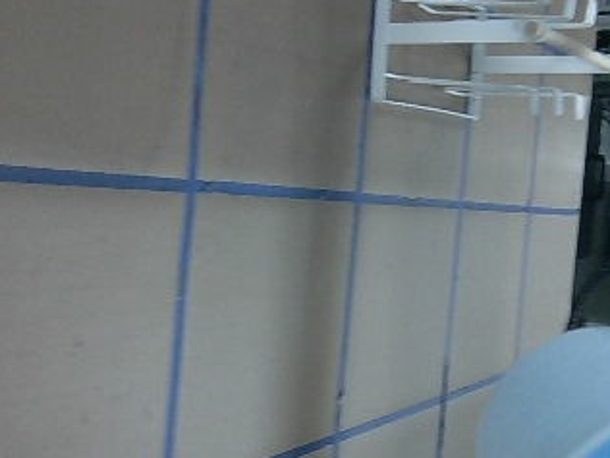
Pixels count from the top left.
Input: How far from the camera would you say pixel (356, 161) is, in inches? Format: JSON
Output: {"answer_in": 34.6}
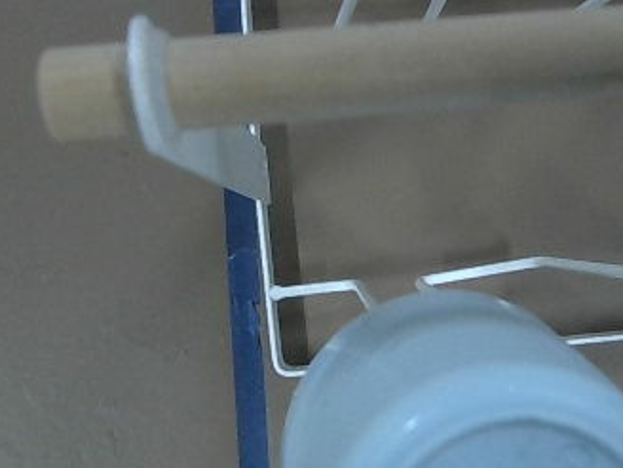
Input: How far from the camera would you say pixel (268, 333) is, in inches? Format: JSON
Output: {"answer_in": 11.4}
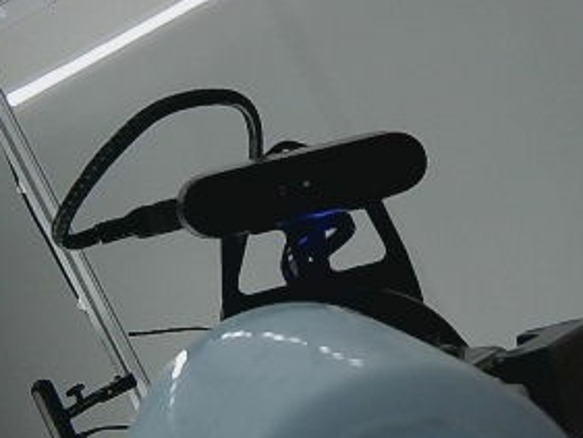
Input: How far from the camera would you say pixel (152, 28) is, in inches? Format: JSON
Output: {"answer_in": 102.3}
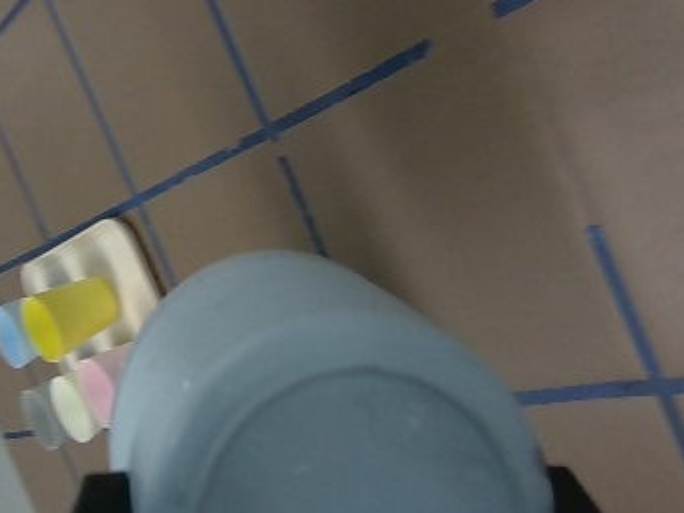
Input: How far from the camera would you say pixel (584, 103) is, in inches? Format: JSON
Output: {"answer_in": 20.8}
